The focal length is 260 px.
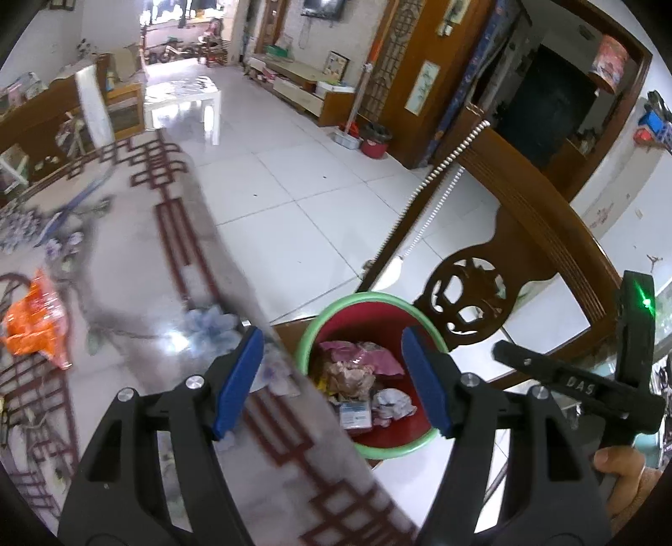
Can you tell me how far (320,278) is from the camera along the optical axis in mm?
1239

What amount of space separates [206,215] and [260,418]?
0.846 ft

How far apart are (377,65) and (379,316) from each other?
228.8cm

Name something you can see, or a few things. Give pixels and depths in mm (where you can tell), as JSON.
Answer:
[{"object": "low white table", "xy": [181, 98], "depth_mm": 1214}, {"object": "glossy floral-patterned table", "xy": [139, 302], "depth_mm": 217}, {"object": "orange snack wrapper", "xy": [38, 323]}]

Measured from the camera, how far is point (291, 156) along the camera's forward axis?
1.78 meters

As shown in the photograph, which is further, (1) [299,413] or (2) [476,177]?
(2) [476,177]

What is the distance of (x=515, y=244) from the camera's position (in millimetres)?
312

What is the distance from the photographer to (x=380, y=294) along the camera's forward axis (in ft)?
1.28

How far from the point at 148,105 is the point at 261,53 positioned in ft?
8.68

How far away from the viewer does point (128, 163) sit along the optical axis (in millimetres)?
330

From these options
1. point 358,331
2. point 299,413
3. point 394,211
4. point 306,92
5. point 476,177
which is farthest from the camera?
point 306,92

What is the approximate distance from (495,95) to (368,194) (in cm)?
233.0

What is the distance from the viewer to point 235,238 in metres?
1.25

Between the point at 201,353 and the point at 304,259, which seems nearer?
the point at 201,353

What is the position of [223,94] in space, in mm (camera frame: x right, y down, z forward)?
(-1294, -1995, 2353)

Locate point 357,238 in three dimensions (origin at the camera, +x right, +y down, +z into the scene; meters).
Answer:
(0.135, -0.146, 1.445)

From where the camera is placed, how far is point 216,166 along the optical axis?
1.54 meters

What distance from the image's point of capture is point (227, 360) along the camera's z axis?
89 millimetres
